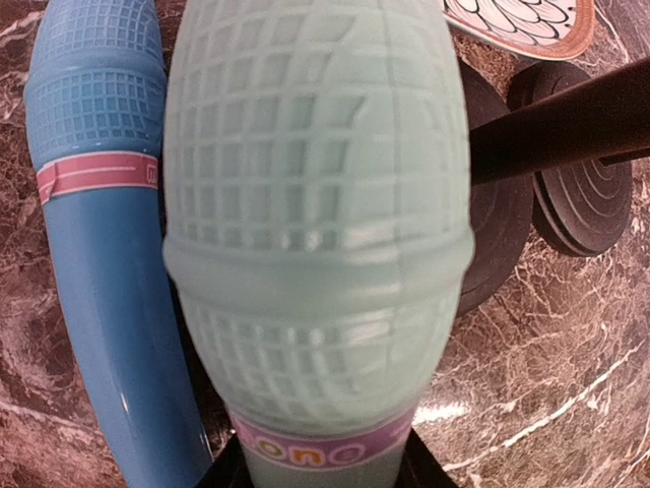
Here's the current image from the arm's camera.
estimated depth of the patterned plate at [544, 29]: 0.13 meters
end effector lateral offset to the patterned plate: right 0.11 meters
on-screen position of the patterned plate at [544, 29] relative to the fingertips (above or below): above
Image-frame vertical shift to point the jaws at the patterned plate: up
